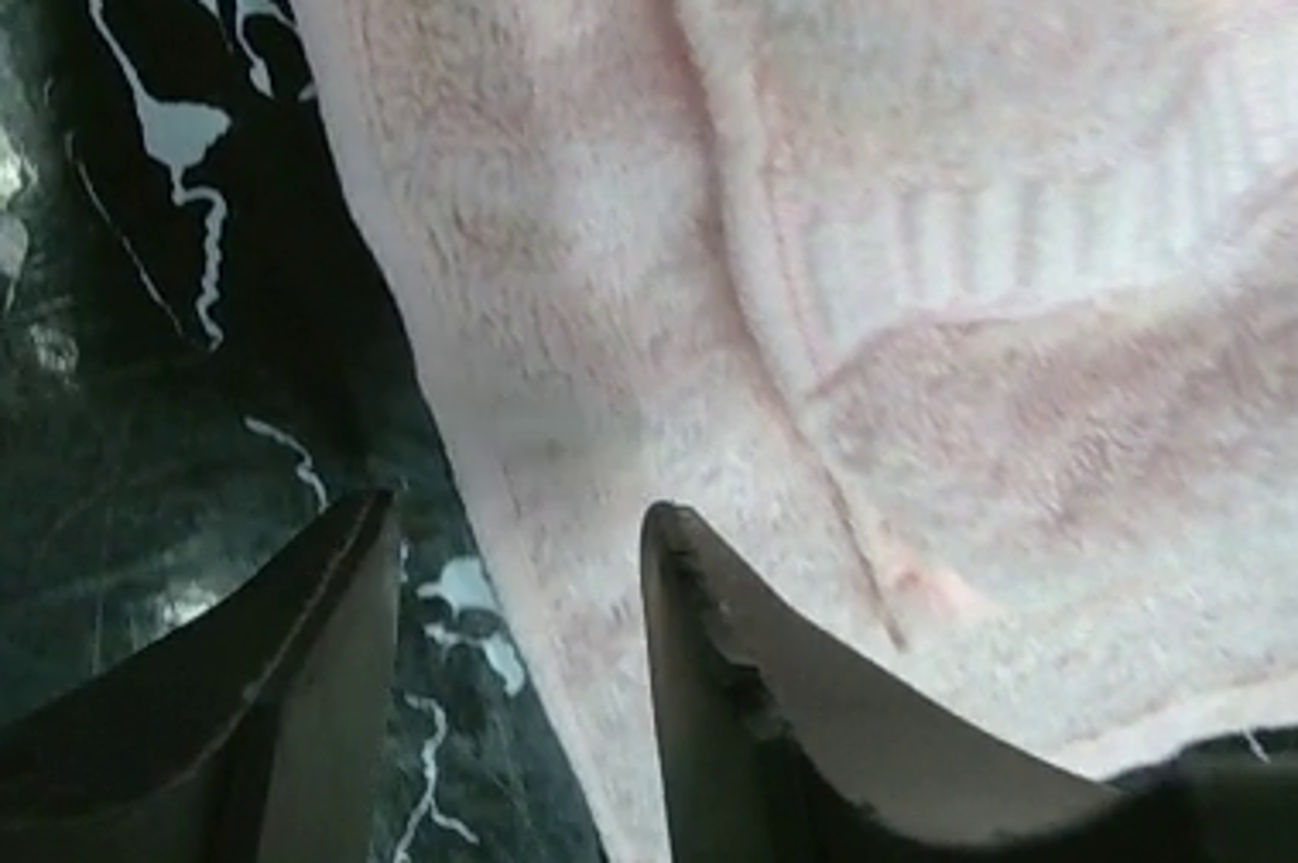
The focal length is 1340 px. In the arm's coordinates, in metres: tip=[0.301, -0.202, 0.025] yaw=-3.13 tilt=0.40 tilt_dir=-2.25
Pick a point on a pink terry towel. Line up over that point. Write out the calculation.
Pink terry towel: at (960, 29)
Spot straight below the gripper: (501, 496)
Offset right in the picture: about 0.047 m
Offset up in the picture: about 0.053 m
Picture right, in the arm's axes = (cos(yaw), sin(yaw)) = (cos(-3.13), sin(-3.13)) = (-1.000, -0.012)
Picture up, in the arm's axes = (-sin(yaw), cos(yaw)) = (0.012, -1.000)
Move = offset right * picture right + offset up * picture up = 0.047 * (-1.000, -0.012) + 0.053 * (0.012, -1.000) = (-0.046, -0.054) m
New position = tip + move = (0.301, -0.202) + (-0.046, -0.054) = (0.255, -0.256) m
Length of the move = sqrt((-0.046)^2 + (-0.054)^2) = 0.071 m
Lined up already (within 0.02 m)? 0.071 >= 0.02, so no
